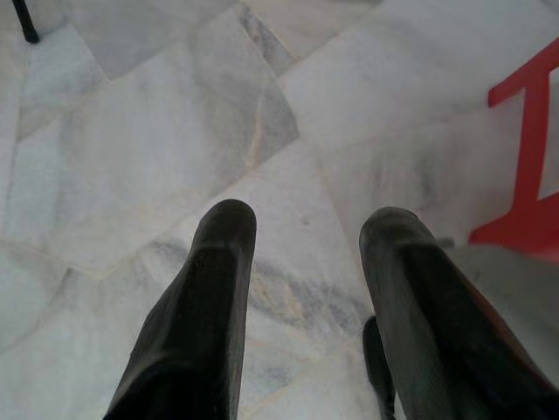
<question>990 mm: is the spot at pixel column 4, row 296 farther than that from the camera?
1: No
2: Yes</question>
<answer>1</answer>
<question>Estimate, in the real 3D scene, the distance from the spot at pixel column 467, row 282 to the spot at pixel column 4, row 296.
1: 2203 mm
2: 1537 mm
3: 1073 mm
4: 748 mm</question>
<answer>4</answer>
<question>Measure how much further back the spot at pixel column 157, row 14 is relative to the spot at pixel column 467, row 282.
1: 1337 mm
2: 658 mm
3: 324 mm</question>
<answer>2</answer>
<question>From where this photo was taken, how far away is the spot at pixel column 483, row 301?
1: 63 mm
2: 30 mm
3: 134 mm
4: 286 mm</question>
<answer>1</answer>
